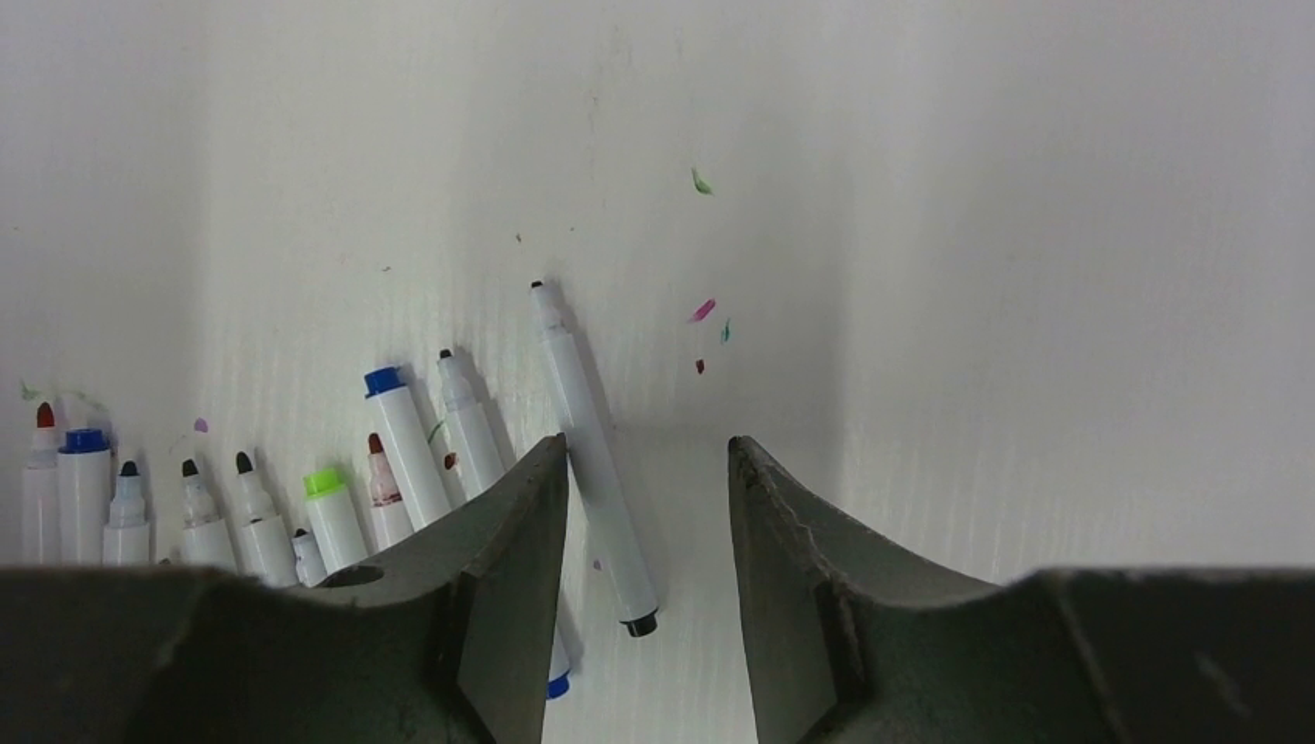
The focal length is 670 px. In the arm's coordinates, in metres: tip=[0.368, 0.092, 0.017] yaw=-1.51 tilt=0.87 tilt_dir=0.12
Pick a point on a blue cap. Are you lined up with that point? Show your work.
Blue cap: at (385, 378)
Spot straight below the gripper: (649, 444)
Gap right in the image ≈ -0.061 m
Gap up in the image ≈ 0.016 m
Image right, in the arm's axes = (cos(yaw), sin(yaw)) = (cos(-1.51), sin(-1.51)) = (0.061, -0.998)
Image up, in the arm's axes = (-sin(yaw), cos(yaw)) = (0.998, 0.061)
Move = gap right × image right + gap up × image up = -0.061 × (0.061, -0.998) + 0.016 × (0.998, 0.061) = (0.012, 0.062) m
Goal = tip + move = (0.368, 0.092) + (0.012, 0.062) = (0.380, 0.154) m
Distance to move = √(0.012² + 0.062²) = 0.063 m
Lined up (within 0.02 m)? 0.063 ≥ 0.02, so no
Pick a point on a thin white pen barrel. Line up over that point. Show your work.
Thin white pen barrel: at (582, 422)
Spot straight below the gripper: (649, 444)
Gap right in the image ≈ -0.015 m
Gap up in the image ≈ 0.006 m
Image right, in the arm's axes = (cos(yaw), sin(yaw)) = (cos(-1.51), sin(-1.51)) = (0.061, -0.998)
Image up, in the arm's axes = (-sin(yaw), cos(yaw)) = (0.998, 0.061)
Move = gap right × image right + gap up × image up = -0.015 × (0.061, -0.998) + 0.006 × (0.998, 0.061) = (0.005, 0.015) m
Goal = tip + move = (0.368, 0.092) + (0.005, 0.015) = (0.373, 0.107) m
Distance to move = √(0.005² + 0.015²) = 0.016 m
Already lined up (within 0.02 m)? 0.016 < 0.02, so yes
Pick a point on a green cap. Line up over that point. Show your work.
Green cap: at (321, 481)
Spot straight below the gripper: (649, 444)
Gap right in the image ≈ -0.079 m
Gap up in the image ≈ -0.008 m
Image right, in the arm's axes = (cos(yaw), sin(yaw)) = (cos(-1.51), sin(-1.51)) = (0.061, -0.998)
Image up, in the arm's axes = (-sin(yaw), cos(yaw)) = (0.998, 0.061)
Move = gap right × image right + gap up × image up = -0.079 × (0.061, -0.998) + (-0.008) × (0.998, 0.061) = (-0.013, 0.078) m
Goal = tip + move = (0.368, 0.092) + (-0.013, 0.078) = (0.355, 0.170) m
Distance to move = √((-0.013)² + 0.078²) = 0.079 m
Already lined up (within 0.02 m)? 0.079 ≥ 0.02, so no
